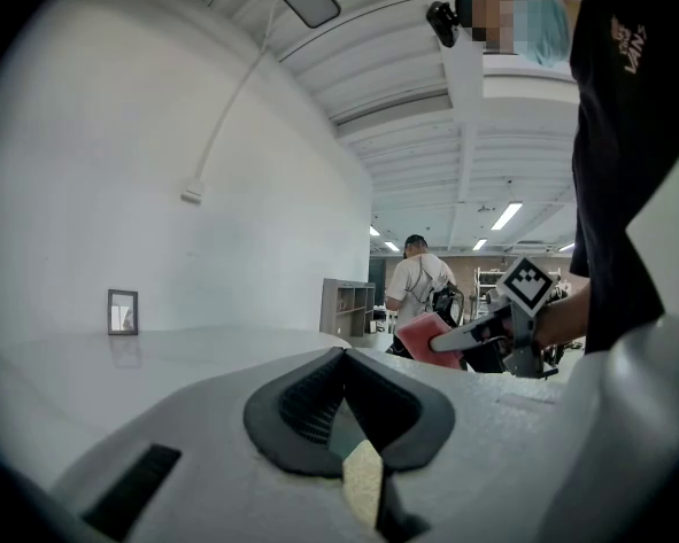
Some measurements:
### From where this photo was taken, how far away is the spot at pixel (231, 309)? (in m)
0.762 meters

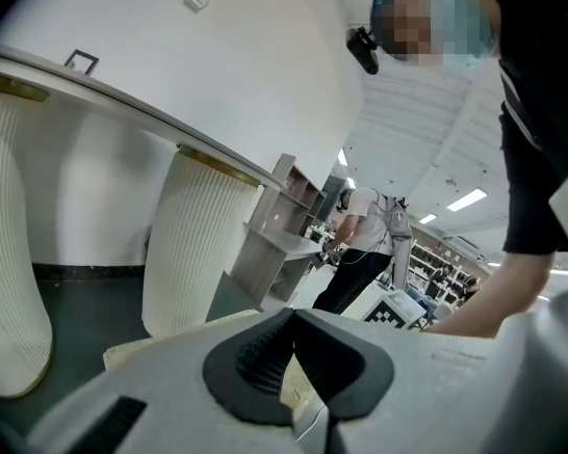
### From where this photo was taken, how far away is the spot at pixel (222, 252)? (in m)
0.492 meters

